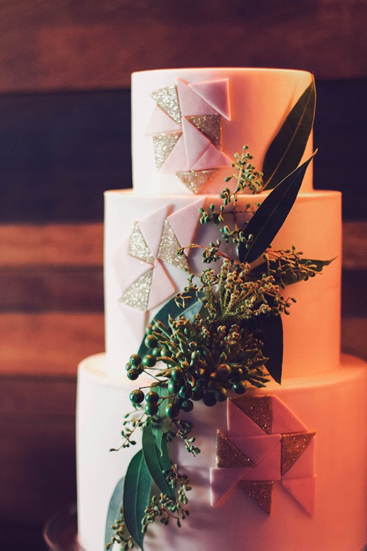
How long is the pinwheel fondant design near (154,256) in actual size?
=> 116 mm.
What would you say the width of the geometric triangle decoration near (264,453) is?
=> 92 mm.
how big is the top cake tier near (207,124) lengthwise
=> 163 mm.
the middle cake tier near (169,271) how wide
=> 203 mm.
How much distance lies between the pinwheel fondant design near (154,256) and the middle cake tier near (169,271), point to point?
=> 18 mm.
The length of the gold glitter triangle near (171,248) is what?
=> 43 mm.
